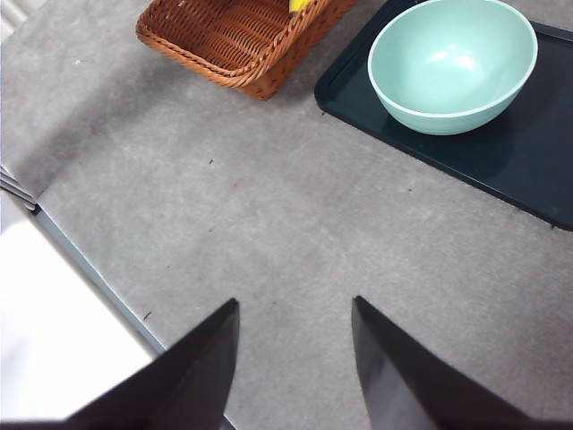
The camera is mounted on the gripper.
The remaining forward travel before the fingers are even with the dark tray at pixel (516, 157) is 206 millimetres.
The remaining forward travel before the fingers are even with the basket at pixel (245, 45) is 390 millimetres.
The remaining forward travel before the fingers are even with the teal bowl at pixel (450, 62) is 279 millimetres.
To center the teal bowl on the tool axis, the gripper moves 139 millimetres right and 67 millimetres up.
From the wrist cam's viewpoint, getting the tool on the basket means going up.
